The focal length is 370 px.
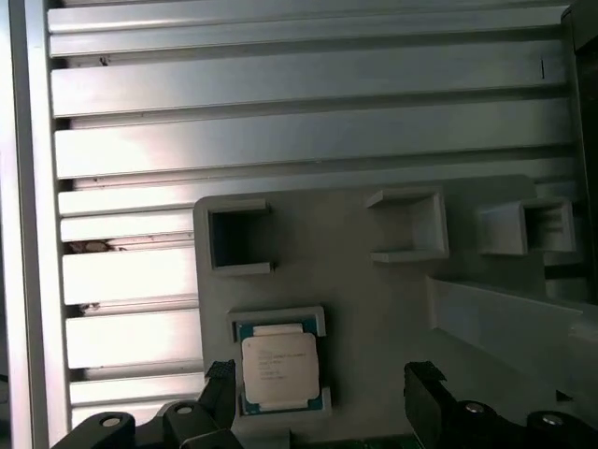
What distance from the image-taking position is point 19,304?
22.7 cm

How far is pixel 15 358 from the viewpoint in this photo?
0.741 ft

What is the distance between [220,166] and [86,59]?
0.113 metres

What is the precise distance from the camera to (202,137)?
0.771 ft

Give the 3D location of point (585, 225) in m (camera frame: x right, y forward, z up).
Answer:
(0.181, 0.231, 0.002)

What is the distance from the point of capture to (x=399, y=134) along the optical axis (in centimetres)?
23.9

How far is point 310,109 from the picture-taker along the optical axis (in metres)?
0.239

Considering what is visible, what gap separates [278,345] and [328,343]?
1.32 inches

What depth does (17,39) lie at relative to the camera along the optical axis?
23.4 cm

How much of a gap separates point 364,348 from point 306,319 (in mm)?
43

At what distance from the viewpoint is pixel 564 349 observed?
110 millimetres

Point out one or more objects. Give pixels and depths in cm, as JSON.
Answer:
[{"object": "cpu", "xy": [278, 368], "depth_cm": 21.0}]

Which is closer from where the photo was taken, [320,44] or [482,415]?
[482,415]

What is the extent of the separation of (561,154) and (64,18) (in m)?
0.337

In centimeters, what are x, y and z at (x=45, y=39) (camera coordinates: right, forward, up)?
(-16.3, 23.4, 12.1)

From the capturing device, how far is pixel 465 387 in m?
0.228

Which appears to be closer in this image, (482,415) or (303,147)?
(482,415)
